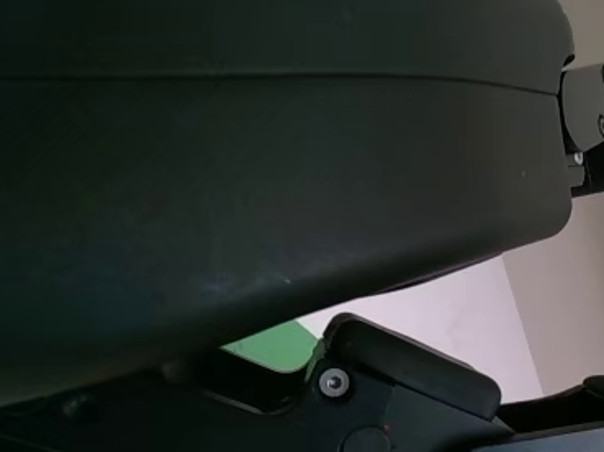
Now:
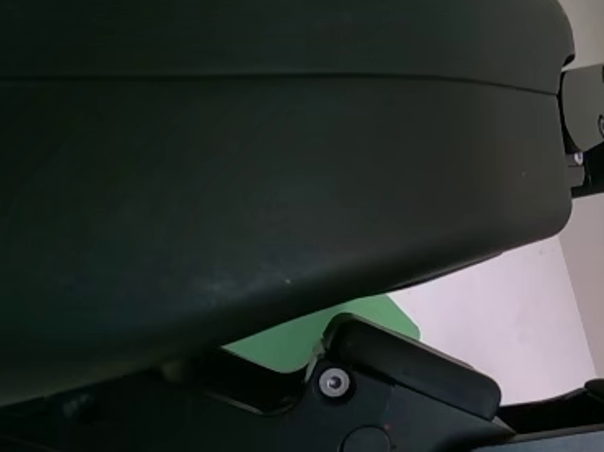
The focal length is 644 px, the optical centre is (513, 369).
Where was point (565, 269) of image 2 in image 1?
[506, 276]
